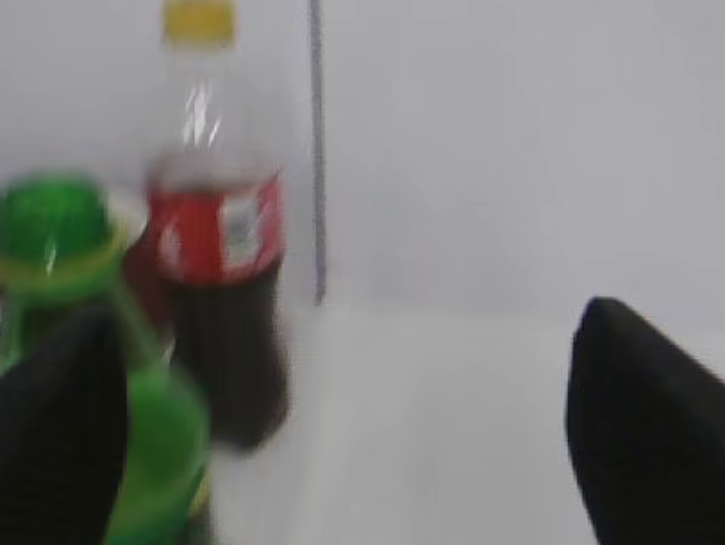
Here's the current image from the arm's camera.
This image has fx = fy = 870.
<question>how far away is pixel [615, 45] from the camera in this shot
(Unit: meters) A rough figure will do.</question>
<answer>0.49 meters</answer>
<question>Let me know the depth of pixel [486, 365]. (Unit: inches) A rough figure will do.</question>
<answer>21 inches</answer>
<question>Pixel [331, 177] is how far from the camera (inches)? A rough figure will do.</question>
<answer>22 inches</answer>
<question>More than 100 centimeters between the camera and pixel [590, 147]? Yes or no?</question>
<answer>no</answer>
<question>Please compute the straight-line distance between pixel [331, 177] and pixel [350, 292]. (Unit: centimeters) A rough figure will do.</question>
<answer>9 centimeters</answer>
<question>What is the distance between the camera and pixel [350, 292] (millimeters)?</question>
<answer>608 millimeters</answer>
